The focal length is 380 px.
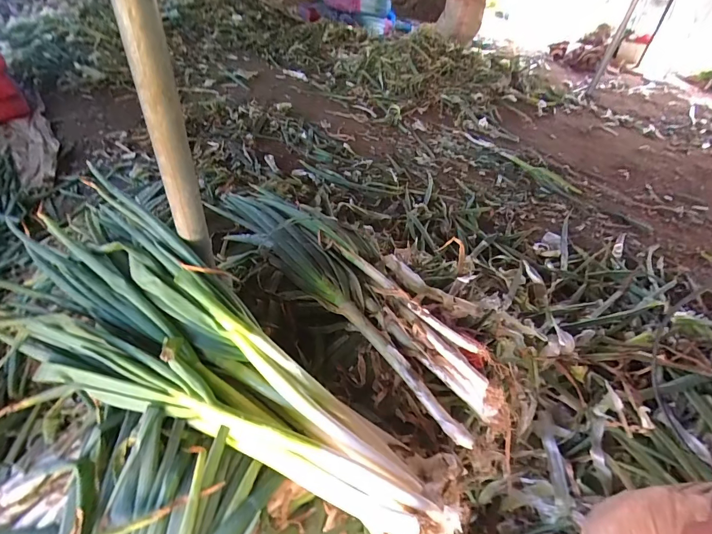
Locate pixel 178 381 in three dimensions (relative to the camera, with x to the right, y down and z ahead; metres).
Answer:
(-0.305, 0.195, 0.657)

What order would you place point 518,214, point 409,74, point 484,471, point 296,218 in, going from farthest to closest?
point 409,74, point 518,214, point 296,218, point 484,471

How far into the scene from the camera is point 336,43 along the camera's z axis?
2218mm

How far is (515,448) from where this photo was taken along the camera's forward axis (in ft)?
3.368

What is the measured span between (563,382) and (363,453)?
2.547 ft

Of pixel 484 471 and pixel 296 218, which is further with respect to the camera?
pixel 296 218

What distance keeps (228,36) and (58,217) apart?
142.3 cm

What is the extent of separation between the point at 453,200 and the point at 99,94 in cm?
201.4

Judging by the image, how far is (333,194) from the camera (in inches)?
69.38

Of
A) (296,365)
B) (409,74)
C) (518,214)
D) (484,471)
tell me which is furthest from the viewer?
(409,74)

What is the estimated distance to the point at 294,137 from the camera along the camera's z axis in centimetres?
198.9

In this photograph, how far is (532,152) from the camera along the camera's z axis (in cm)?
196.6

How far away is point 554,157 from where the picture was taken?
194.4cm

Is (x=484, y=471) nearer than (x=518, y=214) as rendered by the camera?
Yes

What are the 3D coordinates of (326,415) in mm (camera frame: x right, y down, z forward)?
(-52, 258, 666)

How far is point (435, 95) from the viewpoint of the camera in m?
2.084

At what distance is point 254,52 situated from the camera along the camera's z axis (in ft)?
7.527

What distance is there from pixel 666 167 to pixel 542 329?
4.357 feet

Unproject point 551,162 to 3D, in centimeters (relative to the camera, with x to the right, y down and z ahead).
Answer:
(98.5, -52.9, 193.7)

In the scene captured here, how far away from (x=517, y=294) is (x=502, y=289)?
5.3 cm

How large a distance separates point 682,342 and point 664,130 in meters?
1.466

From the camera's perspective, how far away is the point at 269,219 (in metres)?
1.131

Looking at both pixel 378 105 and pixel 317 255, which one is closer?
pixel 317 255
